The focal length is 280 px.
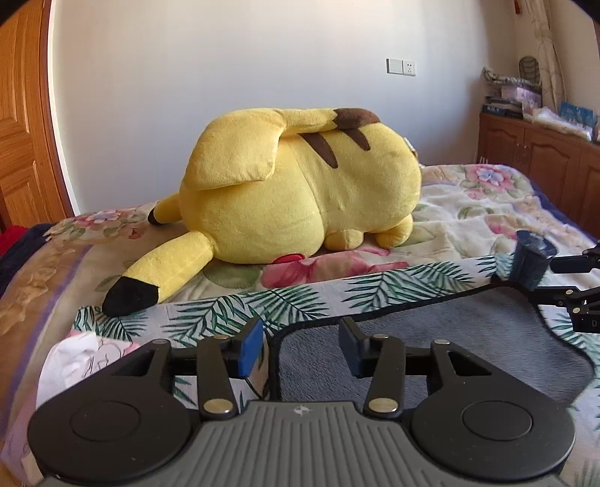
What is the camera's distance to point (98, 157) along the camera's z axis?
1.123 metres

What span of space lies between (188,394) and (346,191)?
0.323 metres

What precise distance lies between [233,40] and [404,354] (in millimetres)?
1425

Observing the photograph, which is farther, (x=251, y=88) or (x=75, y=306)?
(x=251, y=88)

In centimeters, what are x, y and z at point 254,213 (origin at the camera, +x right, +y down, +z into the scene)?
(-6.1, -5.9, 35.0)

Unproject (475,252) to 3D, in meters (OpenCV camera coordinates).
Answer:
(0.288, -0.013, 0.405)

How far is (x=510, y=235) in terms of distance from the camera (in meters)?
0.446

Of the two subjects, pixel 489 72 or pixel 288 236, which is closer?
pixel 288 236

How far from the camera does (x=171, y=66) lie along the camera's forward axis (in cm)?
98.2

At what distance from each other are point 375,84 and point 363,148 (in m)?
1.120

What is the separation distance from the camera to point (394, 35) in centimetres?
103.6

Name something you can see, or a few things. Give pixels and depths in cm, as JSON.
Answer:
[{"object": "big yellow plush toy", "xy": [296, 195], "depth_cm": 36.8}, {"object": "white cloth", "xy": [75, 360], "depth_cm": 13.6}, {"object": "black hem", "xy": [417, 306], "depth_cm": 27.7}]

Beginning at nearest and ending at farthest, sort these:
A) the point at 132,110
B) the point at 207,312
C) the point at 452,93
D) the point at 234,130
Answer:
the point at 207,312 < the point at 234,130 < the point at 132,110 < the point at 452,93

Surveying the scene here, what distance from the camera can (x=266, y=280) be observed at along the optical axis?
0.366m

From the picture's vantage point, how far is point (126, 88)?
3.216 ft

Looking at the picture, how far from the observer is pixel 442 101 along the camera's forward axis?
1.251m

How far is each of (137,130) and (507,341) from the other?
1.548m

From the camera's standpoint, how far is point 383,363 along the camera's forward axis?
0.080m
